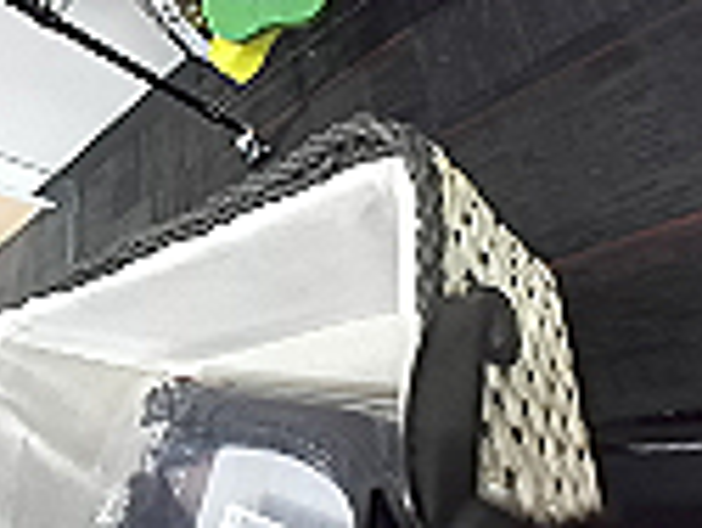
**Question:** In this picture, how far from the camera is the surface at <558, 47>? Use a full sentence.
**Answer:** From the lens, the surface at <558, 47> is about 2.9 feet away.

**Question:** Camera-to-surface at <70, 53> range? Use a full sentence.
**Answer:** By my estimate, the surface at <70, 53> is 4.7 feet from the camera.

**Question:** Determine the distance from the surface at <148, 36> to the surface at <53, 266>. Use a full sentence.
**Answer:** A straight line from the surface at <148, 36> to the surface at <53, 266> would be 3.3 feet long.

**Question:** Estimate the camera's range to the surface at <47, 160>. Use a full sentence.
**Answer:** Along the camera's viewing axis, the surface at <47, 160> is 5.9 feet out.

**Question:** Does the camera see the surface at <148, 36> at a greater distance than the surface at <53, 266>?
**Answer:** no

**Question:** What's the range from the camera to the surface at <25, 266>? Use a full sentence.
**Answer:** The surface at <25, 266> sits 6.8 feet from the camera.

